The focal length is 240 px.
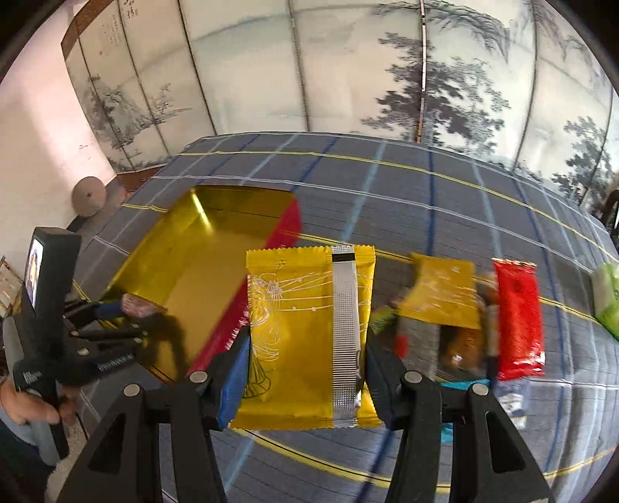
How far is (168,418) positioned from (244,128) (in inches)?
48.06

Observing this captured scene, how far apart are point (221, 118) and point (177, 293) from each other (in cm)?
108.4

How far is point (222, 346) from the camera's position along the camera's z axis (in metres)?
0.174

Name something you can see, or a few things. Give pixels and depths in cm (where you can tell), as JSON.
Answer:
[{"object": "red packet", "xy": [518, 321]}, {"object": "green packet", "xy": [607, 298]}, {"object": "yellow snack pouch", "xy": [293, 332], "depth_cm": 10.9}, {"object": "painted folding screen", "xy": [348, 65], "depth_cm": 64.4}, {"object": "checked tablecloth", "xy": [425, 185], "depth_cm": 33.0}]

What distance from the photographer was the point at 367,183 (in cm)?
34.4

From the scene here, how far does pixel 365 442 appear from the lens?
0.144 meters

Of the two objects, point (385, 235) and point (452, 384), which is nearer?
point (452, 384)

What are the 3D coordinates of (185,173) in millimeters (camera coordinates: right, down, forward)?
(-272, -216, 463)

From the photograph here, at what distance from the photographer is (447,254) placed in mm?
243

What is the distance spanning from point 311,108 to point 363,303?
3.372ft

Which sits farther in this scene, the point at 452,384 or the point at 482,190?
the point at 482,190

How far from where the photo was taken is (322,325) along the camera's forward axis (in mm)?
109

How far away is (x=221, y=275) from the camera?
0.865 ft

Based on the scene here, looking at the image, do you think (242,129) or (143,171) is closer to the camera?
(242,129)

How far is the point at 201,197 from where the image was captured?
0.321 metres

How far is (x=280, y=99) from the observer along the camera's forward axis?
85.0 cm

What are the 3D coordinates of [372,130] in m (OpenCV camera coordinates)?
(0.279, -0.564, 0.834)

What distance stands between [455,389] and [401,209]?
27.4 cm
